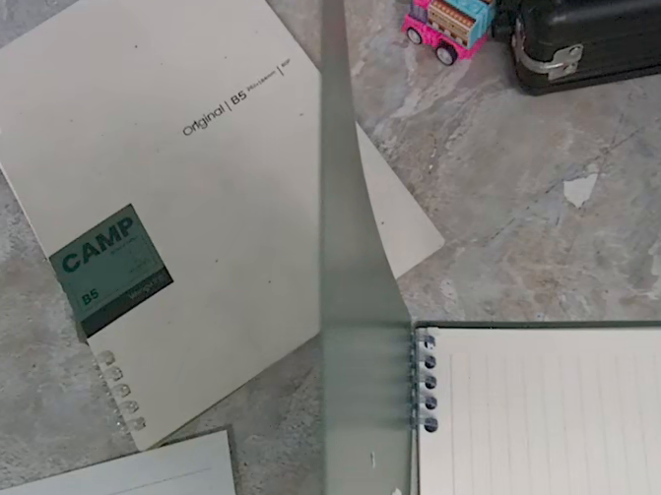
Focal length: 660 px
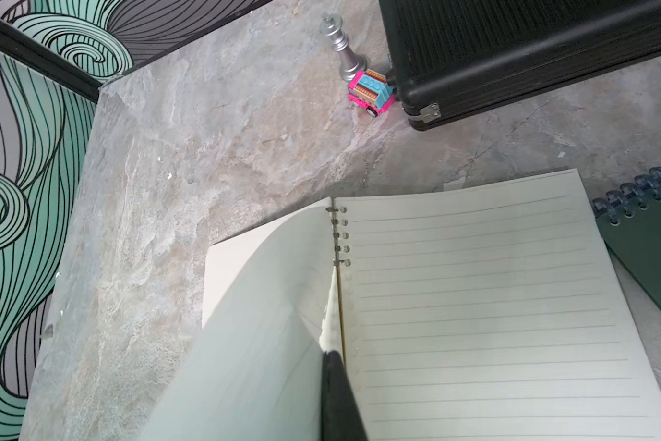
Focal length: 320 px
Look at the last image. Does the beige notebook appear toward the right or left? right
